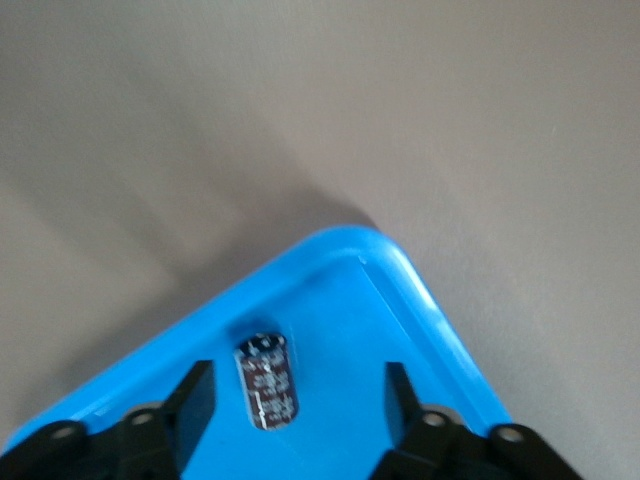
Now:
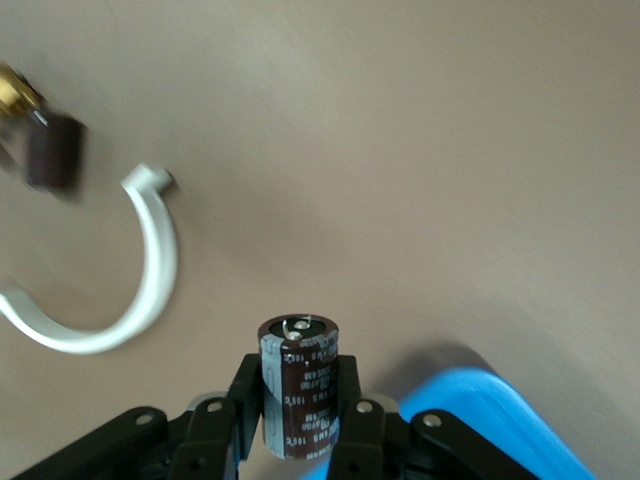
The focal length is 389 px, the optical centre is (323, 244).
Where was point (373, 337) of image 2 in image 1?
[236, 182]
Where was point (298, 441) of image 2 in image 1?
moved
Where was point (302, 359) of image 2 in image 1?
moved
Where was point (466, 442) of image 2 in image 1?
on the gripper
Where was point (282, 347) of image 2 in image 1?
moved
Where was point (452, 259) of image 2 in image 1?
[356, 83]
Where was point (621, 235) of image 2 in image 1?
[566, 82]
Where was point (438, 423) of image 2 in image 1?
on the gripper
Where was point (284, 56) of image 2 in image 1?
out of view
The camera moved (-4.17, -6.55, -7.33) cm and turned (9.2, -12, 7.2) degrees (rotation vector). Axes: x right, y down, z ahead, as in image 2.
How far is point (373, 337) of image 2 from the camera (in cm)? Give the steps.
In image 1: (236, 182)
Lens distortion: small
With the camera's turn undone = (236, 182) rotated by (-9.2, 12, -7.2) degrees = (316, 252)
Disparity in y = 252 - 337 = -85 px
Pixels from centre = 252 - 244 = 8 px
Depth = (focal length * move down - pixels from centre * move ahead) / disparity = (389 * (-6.55) - 8 * (-7.33)) / (-85) = (-2547.95 - (-58.64)) / (-85) = -2489.31 / (-85) = 29.3 cm
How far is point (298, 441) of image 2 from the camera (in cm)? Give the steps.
In image 1: it moved, so can't triangulate
Depth by eye ~ 14.3 cm
